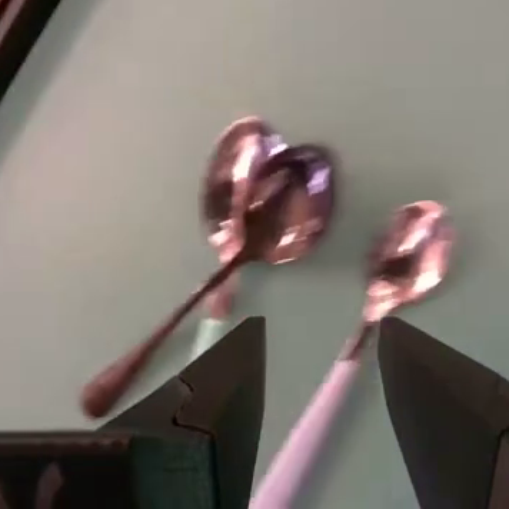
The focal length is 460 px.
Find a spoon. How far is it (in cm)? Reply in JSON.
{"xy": [292, 165], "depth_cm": 19.3}
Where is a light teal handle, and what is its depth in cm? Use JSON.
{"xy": [209, 328], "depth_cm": 21.5}
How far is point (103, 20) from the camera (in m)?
0.23
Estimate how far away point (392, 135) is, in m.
0.19
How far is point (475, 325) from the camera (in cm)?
18.3
